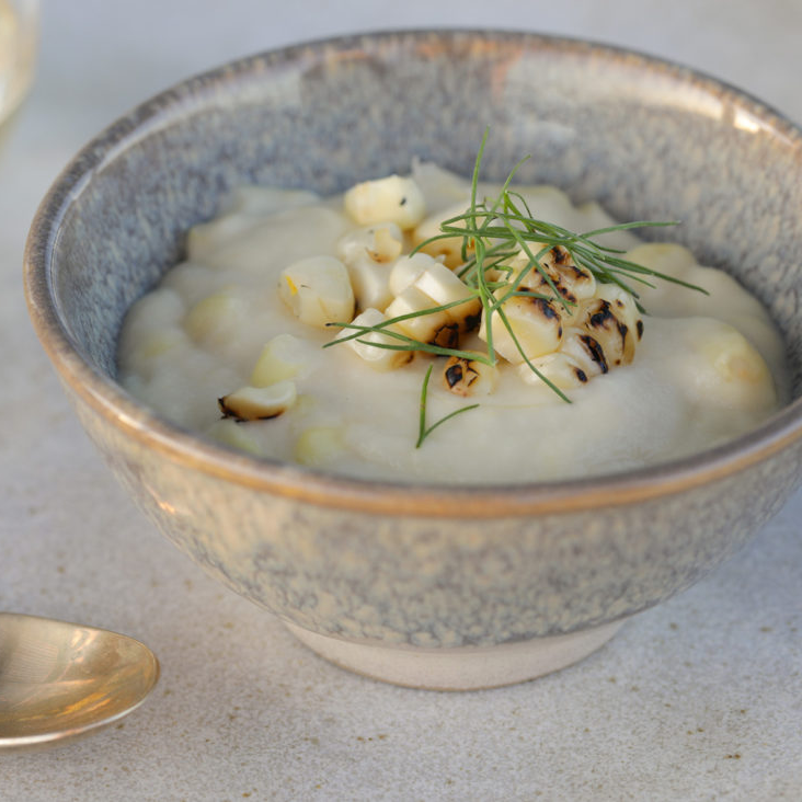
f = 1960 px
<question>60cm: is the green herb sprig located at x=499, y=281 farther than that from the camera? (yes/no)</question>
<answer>no</answer>
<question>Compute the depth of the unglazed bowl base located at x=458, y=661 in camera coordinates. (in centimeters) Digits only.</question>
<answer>28.4</answer>
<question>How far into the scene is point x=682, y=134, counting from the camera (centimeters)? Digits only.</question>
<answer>32.5</answer>
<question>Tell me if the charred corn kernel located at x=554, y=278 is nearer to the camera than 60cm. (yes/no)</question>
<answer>yes</answer>
